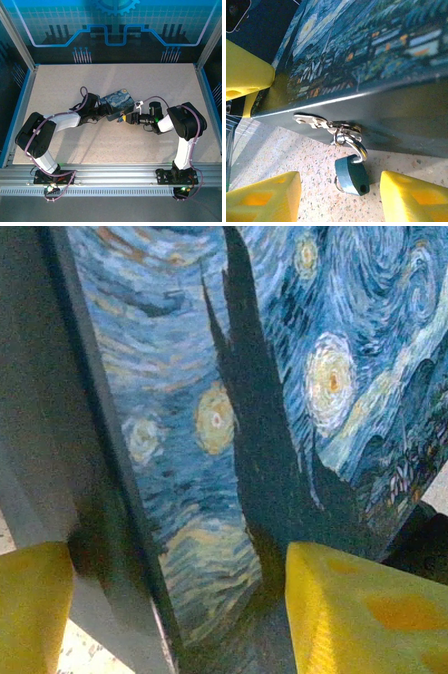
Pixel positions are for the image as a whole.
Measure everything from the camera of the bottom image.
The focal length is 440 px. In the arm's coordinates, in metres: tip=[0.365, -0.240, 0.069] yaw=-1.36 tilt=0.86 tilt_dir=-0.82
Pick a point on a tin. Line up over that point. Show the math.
Tin: at (282, 340)
Going straight down, the gripper lands at: (176, 565)
Offset right in the image ≈ 0.010 m
Offset up in the image ≈ 0.047 m
Image right, in the arm's axes = (cos(yaw), sin(yaw)) = (cos(-1.36), sin(-1.36)) = (0.209, -0.978)
Image up, in the arm's axes = (-sin(yaw), cos(yaw)) = (0.978, 0.209)
Move = offset right × image right + offset up × image up = 0.010 × (0.209, -0.978) + 0.047 × (0.978, 0.209) = (0.048, 0.000) m
Target = tip + move = (0.365, -0.240) + (0.048, 0.000) = (0.413, -0.240) m
Length of the move = √(0.048² + 0.000²) = 0.048 m
Already lined up (within 0.02 m)? 0.048 ≥ 0.02, so no
